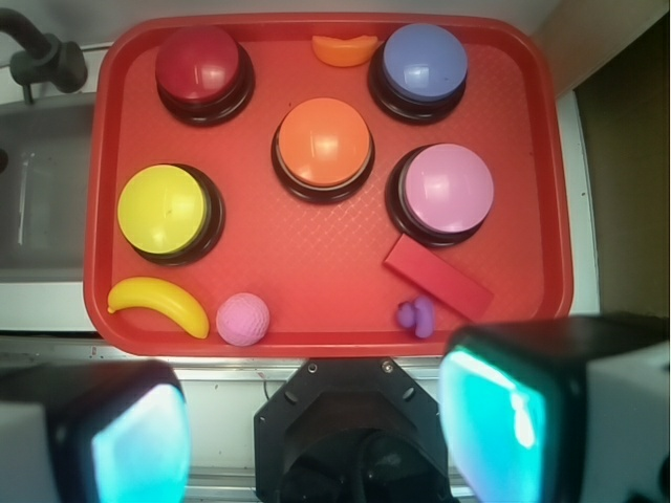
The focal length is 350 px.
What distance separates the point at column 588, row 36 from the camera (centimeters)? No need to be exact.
Roughly 25 cm.
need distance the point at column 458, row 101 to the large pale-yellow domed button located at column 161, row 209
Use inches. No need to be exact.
I'd say 10 in.
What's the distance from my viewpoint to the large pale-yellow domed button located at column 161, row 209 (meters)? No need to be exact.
Estimated at 0.26 m.
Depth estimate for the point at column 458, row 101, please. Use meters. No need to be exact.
The depth is 0.30 m.
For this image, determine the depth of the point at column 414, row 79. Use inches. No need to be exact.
11 in from the camera.
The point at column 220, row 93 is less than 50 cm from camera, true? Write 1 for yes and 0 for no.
1
